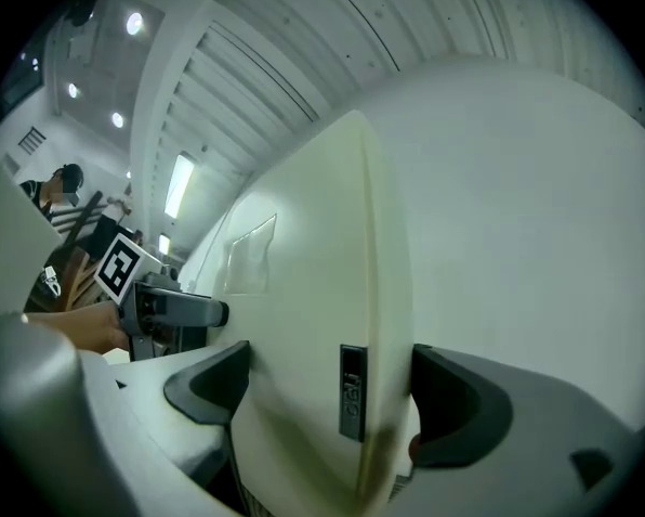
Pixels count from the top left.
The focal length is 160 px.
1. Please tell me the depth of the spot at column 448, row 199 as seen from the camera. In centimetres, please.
It's 20.4 cm away.
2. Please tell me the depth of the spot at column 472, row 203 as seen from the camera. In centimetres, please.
It's 17.7 cm away.
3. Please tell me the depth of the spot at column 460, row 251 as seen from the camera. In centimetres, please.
It's 17.1 cm away.
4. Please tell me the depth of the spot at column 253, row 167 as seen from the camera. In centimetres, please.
It's 150.9 cm away.
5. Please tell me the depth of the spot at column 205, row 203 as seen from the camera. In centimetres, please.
It's 199.9 cm away.
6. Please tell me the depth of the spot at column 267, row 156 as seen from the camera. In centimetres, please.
It's 140.1 cm away.
